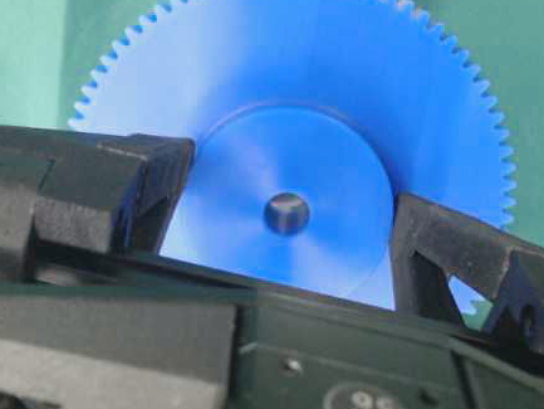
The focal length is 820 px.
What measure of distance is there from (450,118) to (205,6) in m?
0.058

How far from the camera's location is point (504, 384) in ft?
0.326

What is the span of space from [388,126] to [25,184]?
0.089 meters

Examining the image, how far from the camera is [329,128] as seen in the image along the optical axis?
175 millimetres

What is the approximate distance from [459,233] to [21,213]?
0.084 meters

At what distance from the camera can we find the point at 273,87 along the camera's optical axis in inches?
7.00

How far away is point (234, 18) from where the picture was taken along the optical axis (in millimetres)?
175

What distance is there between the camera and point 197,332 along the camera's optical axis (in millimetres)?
96

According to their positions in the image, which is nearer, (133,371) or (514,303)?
(133,371)

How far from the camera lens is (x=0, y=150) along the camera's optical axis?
0.402 ft

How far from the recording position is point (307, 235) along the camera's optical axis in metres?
0.179

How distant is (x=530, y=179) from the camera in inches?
11.31

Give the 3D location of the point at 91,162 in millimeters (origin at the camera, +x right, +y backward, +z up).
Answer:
(-28, -126, 6)

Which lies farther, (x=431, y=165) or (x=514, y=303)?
(x=431, y=165)

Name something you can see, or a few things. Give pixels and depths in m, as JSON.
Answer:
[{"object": "blue gear", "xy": [310, 89], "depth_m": 0.178}]

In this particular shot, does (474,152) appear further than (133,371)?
Yes

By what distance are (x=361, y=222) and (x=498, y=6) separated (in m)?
0.132

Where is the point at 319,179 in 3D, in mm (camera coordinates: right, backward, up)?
(10, -177, 5)
